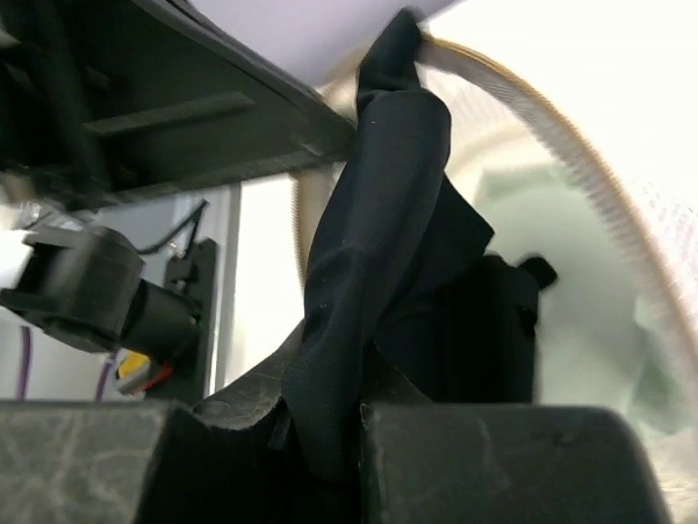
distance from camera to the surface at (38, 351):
59.7 cm
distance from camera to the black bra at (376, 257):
8.9 cm
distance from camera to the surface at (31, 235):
33.9 cm
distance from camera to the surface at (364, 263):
8.7 cm
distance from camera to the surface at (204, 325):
42.6 cm
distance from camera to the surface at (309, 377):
8.2 cm
